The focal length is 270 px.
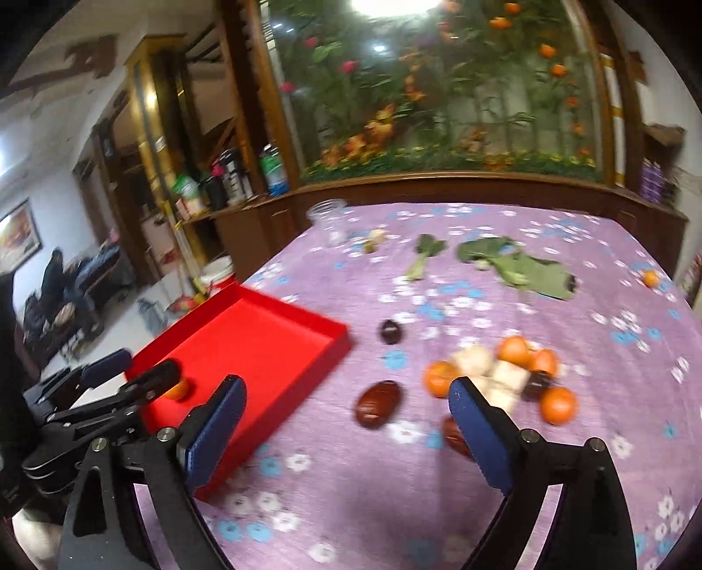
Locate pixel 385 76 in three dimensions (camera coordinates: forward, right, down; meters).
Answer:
(0.973, 0.191, -1.117)

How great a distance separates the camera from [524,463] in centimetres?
5.5

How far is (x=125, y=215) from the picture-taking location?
2.502 meters

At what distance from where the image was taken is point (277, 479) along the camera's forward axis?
0.186 m

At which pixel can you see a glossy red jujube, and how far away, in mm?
(377, 404), 208 mm

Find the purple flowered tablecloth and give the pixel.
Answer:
(589, 429)

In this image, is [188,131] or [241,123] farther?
[188,131]

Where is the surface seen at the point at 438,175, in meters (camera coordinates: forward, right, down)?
(1.142, 0.439, -0.611)

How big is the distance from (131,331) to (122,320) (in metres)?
0.548

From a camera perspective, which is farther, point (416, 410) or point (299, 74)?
point (299, 74)

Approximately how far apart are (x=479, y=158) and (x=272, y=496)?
1.451 m

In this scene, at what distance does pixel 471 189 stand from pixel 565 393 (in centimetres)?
122.0

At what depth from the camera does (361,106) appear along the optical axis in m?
1.121

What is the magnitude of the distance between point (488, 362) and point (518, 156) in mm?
1319

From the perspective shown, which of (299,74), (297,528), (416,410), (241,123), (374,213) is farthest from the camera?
(241,123)

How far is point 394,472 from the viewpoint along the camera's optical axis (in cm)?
17.7

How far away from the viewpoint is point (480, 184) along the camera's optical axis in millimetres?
1087

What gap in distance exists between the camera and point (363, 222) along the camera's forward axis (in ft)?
2.150

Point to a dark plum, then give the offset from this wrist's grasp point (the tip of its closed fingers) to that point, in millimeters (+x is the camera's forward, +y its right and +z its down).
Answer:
(390, 331), offset (161, 46, -5)

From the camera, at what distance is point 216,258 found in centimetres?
208.4
